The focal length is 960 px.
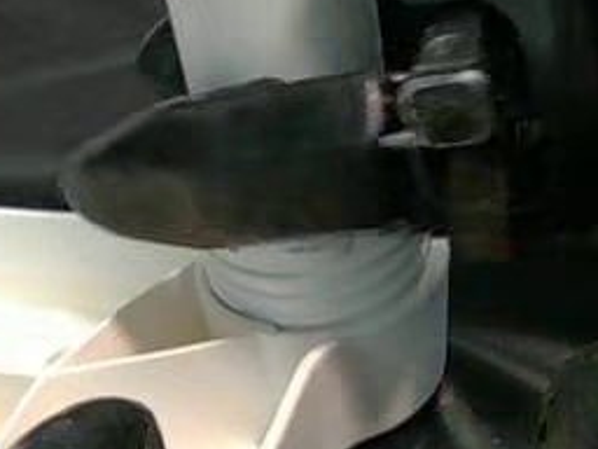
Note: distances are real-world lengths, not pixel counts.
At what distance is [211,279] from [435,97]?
8.2cm

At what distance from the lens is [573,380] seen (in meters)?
0.100

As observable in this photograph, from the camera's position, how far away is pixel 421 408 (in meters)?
0.216

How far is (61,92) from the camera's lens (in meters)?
0.353

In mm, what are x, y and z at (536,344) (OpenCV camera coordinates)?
(57, 29, 227)

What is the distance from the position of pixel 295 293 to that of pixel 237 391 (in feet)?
0.081

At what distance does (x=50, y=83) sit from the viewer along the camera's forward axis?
359 millimetres

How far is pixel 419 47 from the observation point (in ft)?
0.499

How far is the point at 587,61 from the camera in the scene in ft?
0.474

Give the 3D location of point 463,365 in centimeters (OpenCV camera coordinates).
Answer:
(3.9, 3.4, 22.5)

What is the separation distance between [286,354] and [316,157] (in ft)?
0.186

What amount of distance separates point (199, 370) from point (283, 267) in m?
0.028

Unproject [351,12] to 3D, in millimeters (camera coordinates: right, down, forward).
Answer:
(9, -37, 173)

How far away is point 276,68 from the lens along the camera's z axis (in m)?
0.173

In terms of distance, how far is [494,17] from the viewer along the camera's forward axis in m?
0.151

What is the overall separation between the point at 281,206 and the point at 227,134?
15mm

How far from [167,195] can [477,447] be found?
0.090 m

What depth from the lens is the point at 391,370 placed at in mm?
205
